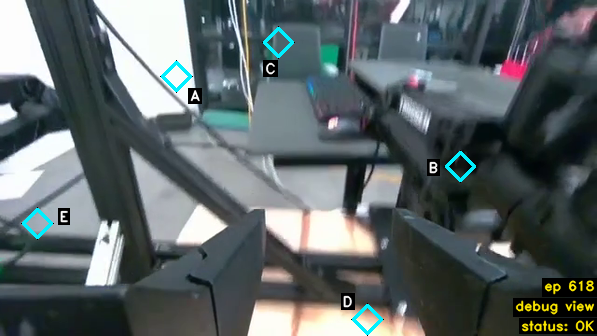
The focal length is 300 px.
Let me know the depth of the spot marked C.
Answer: 229 cm
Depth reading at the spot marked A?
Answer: 288 cm
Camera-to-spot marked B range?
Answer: 28 cm
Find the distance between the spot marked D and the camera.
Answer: 34 cm
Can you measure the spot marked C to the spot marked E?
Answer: 191 cm
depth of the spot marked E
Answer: 165 cm
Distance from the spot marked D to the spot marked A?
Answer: 304 cm
